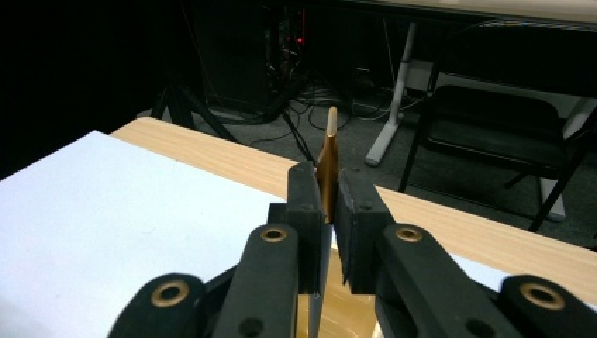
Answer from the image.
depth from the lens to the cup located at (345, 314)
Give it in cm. 27.6
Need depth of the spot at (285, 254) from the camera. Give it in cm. 6.5
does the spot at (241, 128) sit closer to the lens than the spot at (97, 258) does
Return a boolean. false
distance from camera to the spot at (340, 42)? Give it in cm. 189.0
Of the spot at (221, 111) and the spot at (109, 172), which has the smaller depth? spot at (109, 172)
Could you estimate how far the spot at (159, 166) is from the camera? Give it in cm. 47.9
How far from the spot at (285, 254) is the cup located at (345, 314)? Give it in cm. 24.4
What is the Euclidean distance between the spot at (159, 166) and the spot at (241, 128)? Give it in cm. 130.1
